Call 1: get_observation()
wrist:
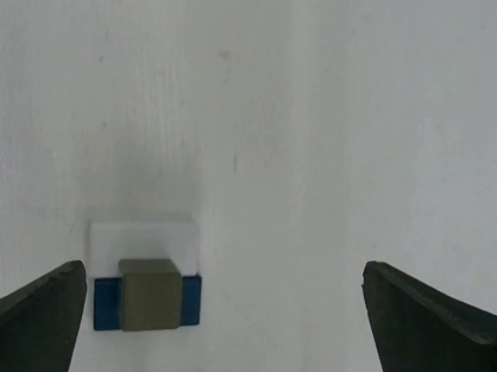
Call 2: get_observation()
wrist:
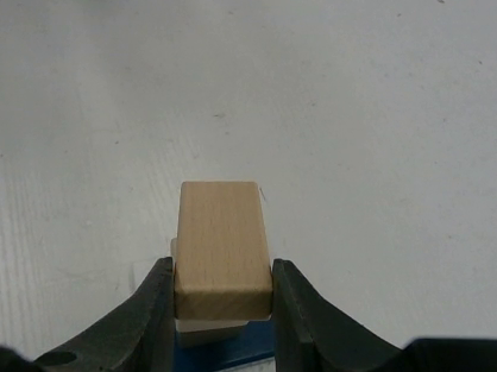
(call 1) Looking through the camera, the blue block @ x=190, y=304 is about 264 mm away.
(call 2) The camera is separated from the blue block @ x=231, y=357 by 216 mm.
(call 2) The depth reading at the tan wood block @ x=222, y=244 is 152 mm.
